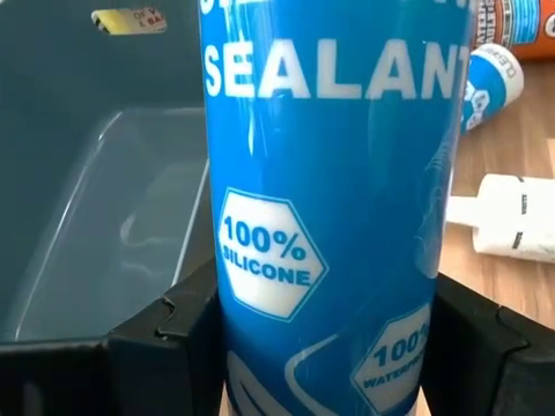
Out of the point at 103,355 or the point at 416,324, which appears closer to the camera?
the point at 103,355

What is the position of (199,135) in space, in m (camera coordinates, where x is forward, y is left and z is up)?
(0.331, 0.067, 0.063)

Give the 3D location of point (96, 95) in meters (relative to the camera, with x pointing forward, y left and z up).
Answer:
(0.330, 0.155, 0.097)

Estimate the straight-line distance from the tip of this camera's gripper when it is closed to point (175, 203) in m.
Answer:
0.224

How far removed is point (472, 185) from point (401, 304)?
0.732 ft

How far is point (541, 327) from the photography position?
0.207ft

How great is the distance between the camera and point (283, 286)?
2.51 inches

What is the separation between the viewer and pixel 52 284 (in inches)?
11.90

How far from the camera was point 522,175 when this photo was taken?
0.815 ft

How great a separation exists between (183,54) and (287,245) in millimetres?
268

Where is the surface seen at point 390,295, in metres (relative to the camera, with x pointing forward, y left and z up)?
(0.064, -0.020, -0.015)

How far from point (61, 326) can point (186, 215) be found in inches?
4.82

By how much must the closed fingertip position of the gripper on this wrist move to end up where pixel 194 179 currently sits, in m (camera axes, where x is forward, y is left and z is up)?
(0.205, 0.083, 0.044)

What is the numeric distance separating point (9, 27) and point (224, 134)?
30.6cm

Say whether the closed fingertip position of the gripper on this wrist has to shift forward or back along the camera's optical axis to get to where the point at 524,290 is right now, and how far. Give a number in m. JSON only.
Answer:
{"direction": "forward", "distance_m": 0.110}

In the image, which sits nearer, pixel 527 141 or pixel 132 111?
pixel 527 141

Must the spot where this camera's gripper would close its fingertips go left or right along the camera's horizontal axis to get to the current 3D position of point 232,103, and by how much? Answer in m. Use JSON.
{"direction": "left", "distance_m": 0.023}

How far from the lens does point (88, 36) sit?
285 mm

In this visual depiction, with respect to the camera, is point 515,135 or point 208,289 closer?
point 208,289

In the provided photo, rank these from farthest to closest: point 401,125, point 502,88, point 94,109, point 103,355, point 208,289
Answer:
point 94,109, point 502,88, point 208,289, point 401,125, point 103,355

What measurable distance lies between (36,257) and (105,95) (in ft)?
0.480

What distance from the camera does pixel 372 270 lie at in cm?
6.2

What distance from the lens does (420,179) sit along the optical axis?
0.195 feet

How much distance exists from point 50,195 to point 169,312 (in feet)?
0.989

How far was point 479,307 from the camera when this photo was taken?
0.071 meters

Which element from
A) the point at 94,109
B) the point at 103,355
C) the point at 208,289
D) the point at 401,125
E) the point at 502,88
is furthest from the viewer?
the point at 94,109

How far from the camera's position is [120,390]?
39 mm
